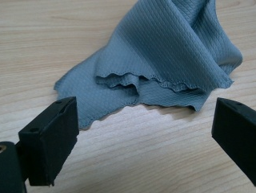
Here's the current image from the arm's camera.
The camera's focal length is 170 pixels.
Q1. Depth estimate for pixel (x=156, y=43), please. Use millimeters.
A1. Depth: 148 millimeters.

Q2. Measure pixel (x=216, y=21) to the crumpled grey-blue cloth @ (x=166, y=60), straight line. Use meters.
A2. Estimated: 0.053 meters.

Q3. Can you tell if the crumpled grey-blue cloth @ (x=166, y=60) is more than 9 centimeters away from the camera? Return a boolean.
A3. True

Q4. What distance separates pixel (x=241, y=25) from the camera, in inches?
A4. The depth is 9.2 inches.

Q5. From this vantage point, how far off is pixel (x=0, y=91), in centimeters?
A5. About 14.2 centimeters.

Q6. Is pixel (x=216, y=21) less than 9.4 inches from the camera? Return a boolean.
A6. True

